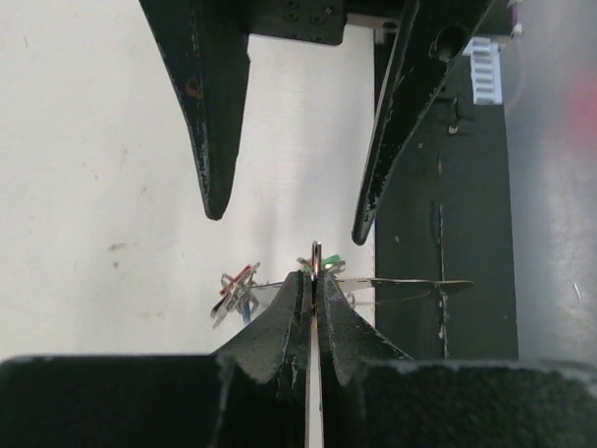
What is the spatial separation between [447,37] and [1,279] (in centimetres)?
42.5

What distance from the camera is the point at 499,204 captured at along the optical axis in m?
0.39

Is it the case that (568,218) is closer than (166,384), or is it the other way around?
(166,384)

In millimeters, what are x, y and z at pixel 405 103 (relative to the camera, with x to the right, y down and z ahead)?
(31, -35, 123)

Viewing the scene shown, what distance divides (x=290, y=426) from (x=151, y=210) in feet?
1.20

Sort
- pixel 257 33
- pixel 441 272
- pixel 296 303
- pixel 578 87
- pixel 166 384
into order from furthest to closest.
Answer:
pixel 578 87 → pixel 441 272 → pixel 257 33 → pixel 296 303 → pixel 166 384

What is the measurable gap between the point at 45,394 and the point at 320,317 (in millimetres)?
73

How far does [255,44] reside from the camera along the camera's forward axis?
0.42m

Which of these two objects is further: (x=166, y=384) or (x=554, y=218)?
(x=554, y=218)

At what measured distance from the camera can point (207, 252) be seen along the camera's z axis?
1.272 feet

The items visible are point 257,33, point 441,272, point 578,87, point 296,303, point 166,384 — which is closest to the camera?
point 166,384

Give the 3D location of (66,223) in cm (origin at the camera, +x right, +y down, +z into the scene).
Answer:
(-21.0, 0.0, 39.6)

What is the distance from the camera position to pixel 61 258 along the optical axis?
1.284ft

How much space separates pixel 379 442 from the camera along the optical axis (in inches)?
1.19

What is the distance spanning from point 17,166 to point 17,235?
0.06 m

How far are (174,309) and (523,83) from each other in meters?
0.40

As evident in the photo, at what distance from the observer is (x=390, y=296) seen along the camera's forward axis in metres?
0.38

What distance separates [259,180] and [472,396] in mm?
373

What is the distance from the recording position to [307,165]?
0.40 metres

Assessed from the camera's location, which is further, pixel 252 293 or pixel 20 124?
pixel 20 124

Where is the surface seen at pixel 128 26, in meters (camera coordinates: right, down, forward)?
(-0.167, -0.194, 0.427)

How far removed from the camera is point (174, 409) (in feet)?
0.10

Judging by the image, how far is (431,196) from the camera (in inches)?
15.35
